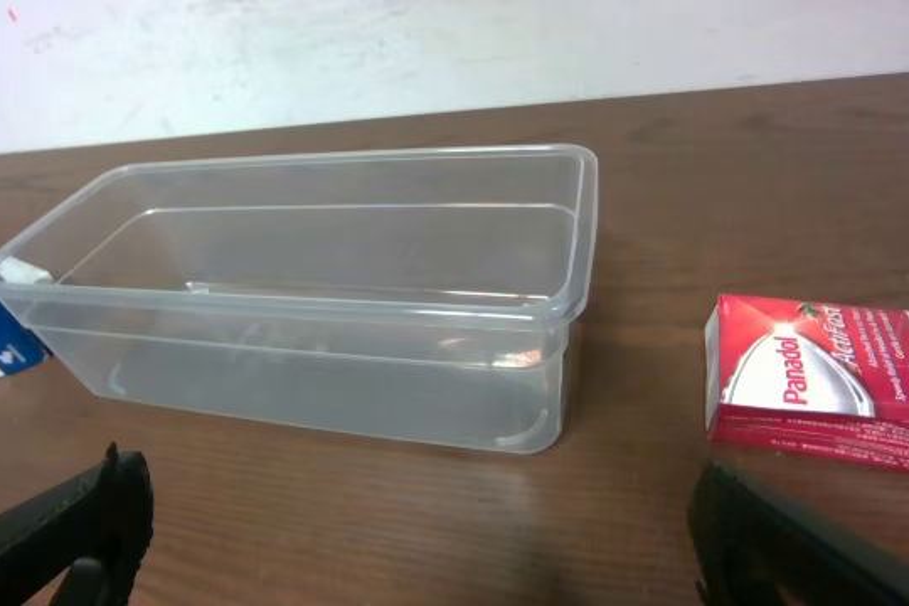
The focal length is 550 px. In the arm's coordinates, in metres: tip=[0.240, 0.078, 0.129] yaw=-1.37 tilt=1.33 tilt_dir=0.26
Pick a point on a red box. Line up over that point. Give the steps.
Red box: at (837, 388)
Spot straight below the gripper: below the image
Gap right in the image ~ 0.146 m
Gap up in the image ~ 0.096 m
Image right, in the arm's axes = (cos(yaw), sin(yaw)) = (cos(-1.37), sin(-1.37)) = (0.199, -0.980)
Image up, in the arm's axes = (-sin(yaw), cos(yaw)) = (0.980, 0.199)
Move = gap right * image right + gap up * image up = 0.146 * (0.199, -0.980) + 0.096 * (0.980, 0.199) = (0.123, -0.124) m
Target = tip + move = (0.240, 0.078) + (0.123, -0.124) = (0.363, -0.046) m
Distance to move = sqrt(0.123**2 + (-0.124)**2) = 0.175 m
Lined up before moving (within 0.02 m)? 0.175 >= 0.02, so no
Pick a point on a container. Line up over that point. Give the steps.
Container: at (290, 352)
Spot straight below the gripper: below the image
Gap right in the image ~ -0.071 m
Gap up in the image ~ 0.117 m
Image right, in the arm's axes = (cos(yaw), sin(yaw)) = (cos(-1.37), sin(-1.37)) = (0.199, -0.980)
Image up, in the arm's axes = (-sin(yaw), cos(yaw)) = (0.980, 0.199)
Move = gap right * image right + gap up * image up = -0.071 * (0.199, -0.980) + 0.117 * (0.980, 0.199) = (0.101, 0.093) m
Target = tip + move = (0.240, 0.078) + (0.101, 0.093) = (0.341, 0.171) m
Distance to move = sqrt(0.101**2 + 0.093**2) = 0.137 m
Lined up before moving (within 0.02 m)? 0.137 >= 0.02, so no
